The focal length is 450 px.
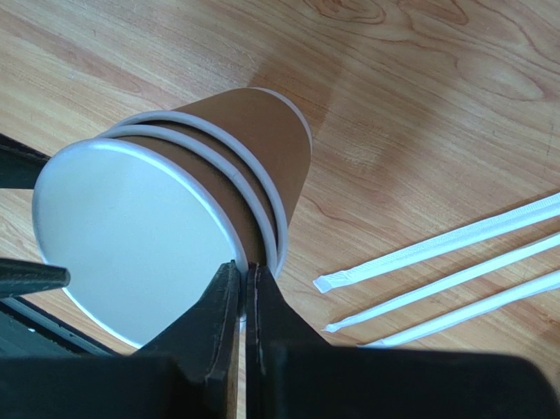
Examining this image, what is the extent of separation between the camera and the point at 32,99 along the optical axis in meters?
0.31

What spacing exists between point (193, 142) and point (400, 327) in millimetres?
230

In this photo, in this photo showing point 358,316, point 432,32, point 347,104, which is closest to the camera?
point 432,32

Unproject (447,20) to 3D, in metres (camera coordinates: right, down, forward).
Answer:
(0.079, -0.090, 0.221)

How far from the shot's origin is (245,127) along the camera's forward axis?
169 millimetres

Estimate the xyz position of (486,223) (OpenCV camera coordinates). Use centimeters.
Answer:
(11.5, 0.8, 26.1)

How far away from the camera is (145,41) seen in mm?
264

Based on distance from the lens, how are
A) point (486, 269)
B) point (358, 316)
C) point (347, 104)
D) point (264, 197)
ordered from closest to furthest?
point (264, 197) < point (347, 104) < point (486, 269) < point (358, 316)

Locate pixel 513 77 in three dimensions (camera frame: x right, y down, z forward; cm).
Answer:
(11.2, -6.4, 22.5)

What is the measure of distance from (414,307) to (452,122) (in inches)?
4.97

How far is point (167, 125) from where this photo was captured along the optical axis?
155 mm

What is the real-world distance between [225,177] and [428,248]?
7.00 inches

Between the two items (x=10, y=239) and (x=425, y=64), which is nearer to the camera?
(x=425, y=64)

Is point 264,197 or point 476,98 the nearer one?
point 264,197

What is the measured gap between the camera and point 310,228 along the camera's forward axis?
0.30 meters

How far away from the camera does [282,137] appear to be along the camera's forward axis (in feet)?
0.63

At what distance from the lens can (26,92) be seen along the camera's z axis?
30.4 cm

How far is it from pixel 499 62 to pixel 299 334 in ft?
0.64

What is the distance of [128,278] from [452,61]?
184mm

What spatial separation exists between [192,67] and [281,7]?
0.208 feet

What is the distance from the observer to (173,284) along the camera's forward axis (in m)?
0.17

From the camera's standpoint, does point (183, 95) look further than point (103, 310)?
Yes

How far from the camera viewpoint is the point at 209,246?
0.500 ft
